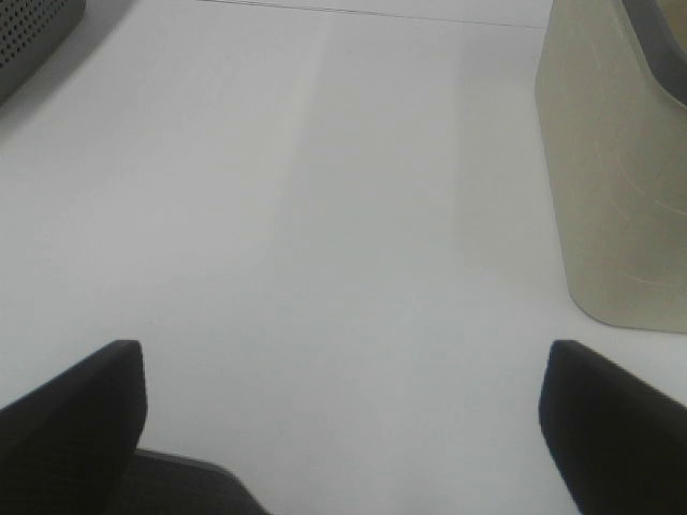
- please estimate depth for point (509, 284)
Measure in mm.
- 424 millimetres
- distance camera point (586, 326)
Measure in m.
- 0.399 metres
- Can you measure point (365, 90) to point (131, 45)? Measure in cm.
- 29.9 centimetres
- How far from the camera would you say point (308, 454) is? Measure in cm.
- 34.4 centimetres
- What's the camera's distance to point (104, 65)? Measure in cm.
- 63.3 centimetres
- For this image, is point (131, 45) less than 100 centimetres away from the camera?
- yes
